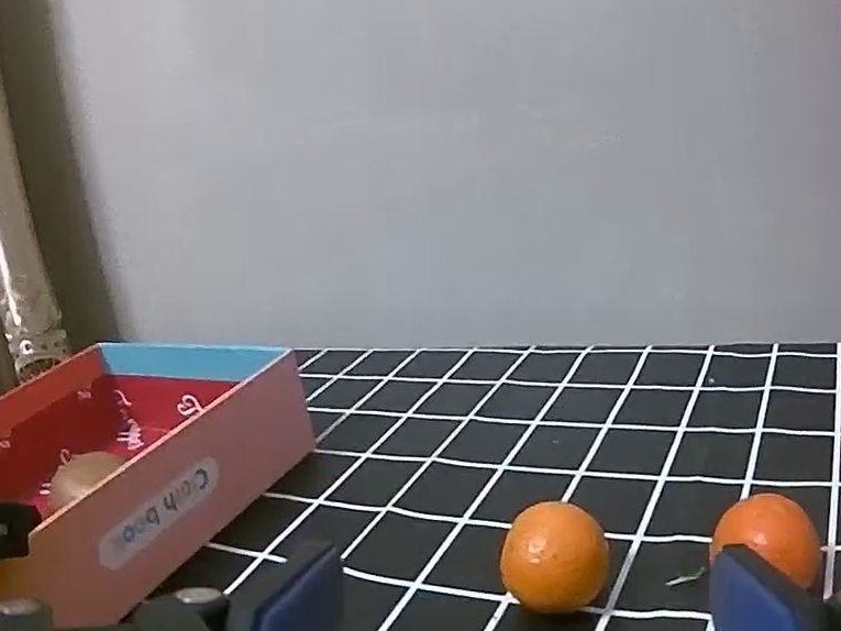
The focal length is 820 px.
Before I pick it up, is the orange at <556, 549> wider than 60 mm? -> No
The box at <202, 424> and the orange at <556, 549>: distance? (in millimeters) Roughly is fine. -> Roughly 177 mm
